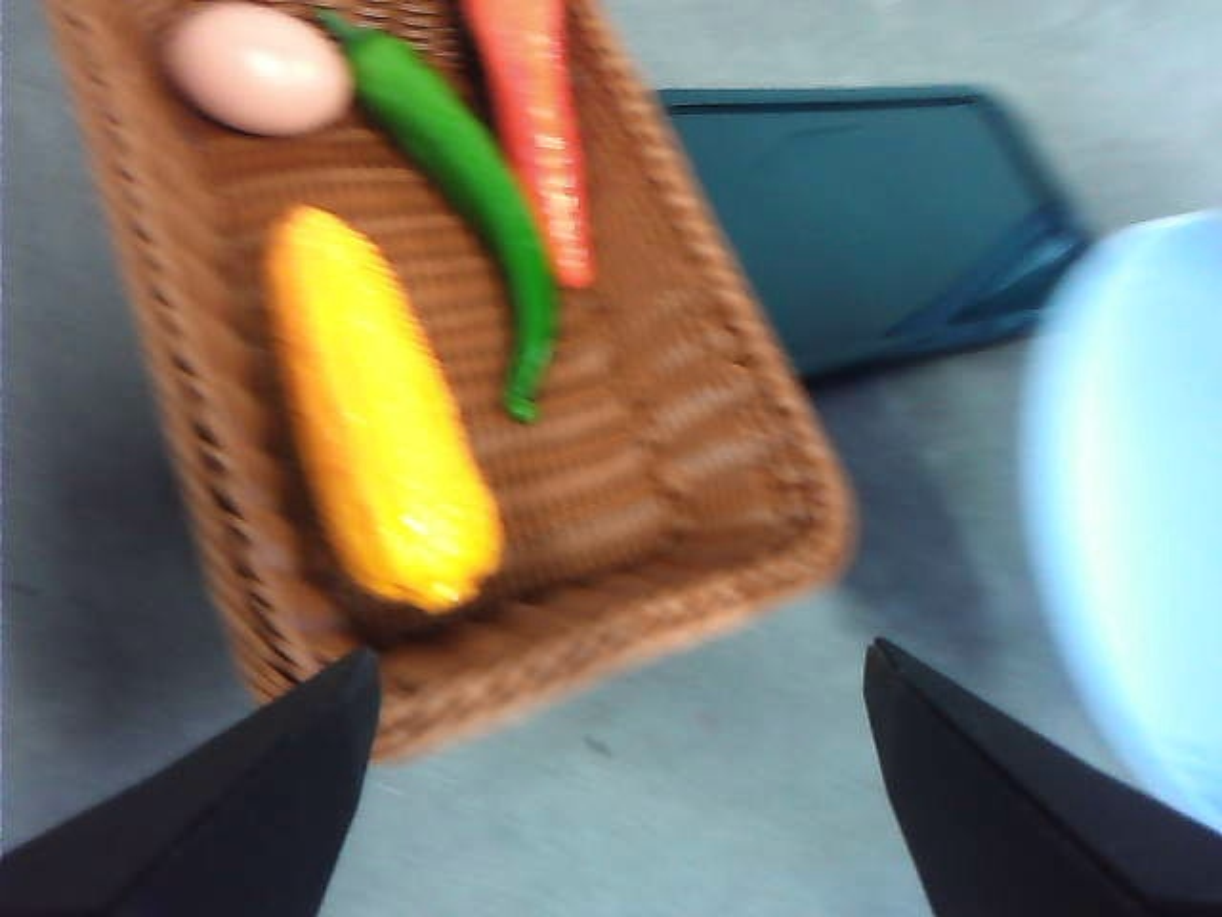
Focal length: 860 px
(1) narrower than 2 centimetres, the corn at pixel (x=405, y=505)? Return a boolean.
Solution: false
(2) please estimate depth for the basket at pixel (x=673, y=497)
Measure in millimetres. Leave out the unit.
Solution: 336
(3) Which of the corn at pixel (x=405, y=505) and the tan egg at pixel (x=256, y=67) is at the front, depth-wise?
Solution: corn
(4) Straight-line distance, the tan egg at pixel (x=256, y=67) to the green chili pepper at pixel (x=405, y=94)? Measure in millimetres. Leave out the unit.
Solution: 52
